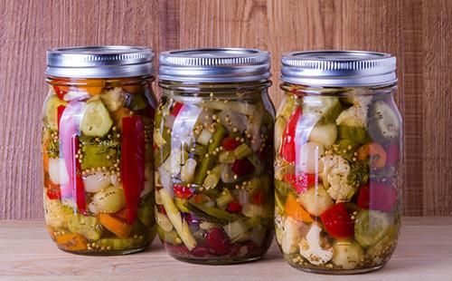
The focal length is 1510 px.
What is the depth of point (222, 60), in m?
0.943
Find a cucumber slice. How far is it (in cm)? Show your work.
Pixel: (121, 243)
Edges: (97, 244), (145, 241)
Size in pixels = √((145 - 97)² + (244 - 241)²) = 48 px
Actual size ≈ 3.1 cm
Distance from the camera = focal length · actual size / size in pixels = 1510 · 3.1 / 48 = 97.5 cm
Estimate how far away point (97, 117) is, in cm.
96.8
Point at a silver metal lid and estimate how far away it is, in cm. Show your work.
Pixel: (338, 68)
Edges: (281, 68), (395, 69)
Size in pixels = √((395 - 281)² + (69 - 68)²) = 114 px
Actual size ≈ 7.0 cm
Distance from the camera = focal length · actual size / size in pixels = 1510 · 7.0 / 114 = 92.7 cm
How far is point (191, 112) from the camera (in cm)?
95.0
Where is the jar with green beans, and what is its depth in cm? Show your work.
Pixel: (213, 155)
Edges: (213, 50), (215, 262)
Size in pixels = √((215 - 213)² + (262 - 50)²) = 212 px
Actual size ≈ 13.3 cm
Distance from the camera = focal length · actual size / size in pixels = 1510 · 13.3 / 212 = 94.7 cm
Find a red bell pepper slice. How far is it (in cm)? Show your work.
Pixel: (133, 163)
Edges: (132, 223), (133, 115)
Size in pixels = √((133 - 132)² + (223 - 115)²) = 108 px
Actual size ≈ 7.0 cm
Distance from the camera = focal length · actual size / size in pixels = 1510 · 7.0 / 108 = 97.9 cm
